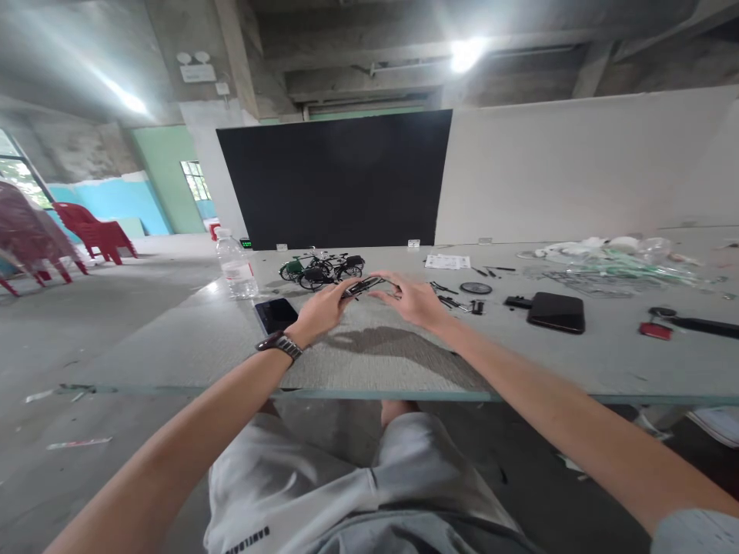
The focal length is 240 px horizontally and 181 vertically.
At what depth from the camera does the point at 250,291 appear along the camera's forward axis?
58.2cm

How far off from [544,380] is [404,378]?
158mm

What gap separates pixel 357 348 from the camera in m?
0.399

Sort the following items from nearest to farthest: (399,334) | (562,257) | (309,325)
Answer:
(309,325)
(399,334)
(562,257)

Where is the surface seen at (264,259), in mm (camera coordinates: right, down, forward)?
(-420, -93, 900)

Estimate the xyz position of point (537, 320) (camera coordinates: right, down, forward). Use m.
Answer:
(0.307, 0.107, 0.494)

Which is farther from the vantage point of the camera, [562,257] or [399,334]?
[562,257]

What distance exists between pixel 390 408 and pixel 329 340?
0.513 meters

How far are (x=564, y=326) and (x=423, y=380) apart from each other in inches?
12.17

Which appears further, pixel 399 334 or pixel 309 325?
pixel 399 334

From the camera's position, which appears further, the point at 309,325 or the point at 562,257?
the point at 562,257

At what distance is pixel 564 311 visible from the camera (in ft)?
1.720

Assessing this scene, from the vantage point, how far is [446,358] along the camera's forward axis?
387 mm

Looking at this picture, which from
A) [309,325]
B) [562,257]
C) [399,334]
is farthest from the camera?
[562,257]

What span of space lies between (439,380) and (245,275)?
0.478m

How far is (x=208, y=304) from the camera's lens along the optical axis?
53.8cm

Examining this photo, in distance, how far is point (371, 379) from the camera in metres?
0.337

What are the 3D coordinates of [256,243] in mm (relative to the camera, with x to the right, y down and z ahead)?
(-495, -195, 979)

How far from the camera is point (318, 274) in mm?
591

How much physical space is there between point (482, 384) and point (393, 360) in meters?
0.117

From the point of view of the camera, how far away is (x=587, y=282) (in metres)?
0.679

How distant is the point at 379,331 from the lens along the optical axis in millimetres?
443

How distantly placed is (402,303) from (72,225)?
15.781ft
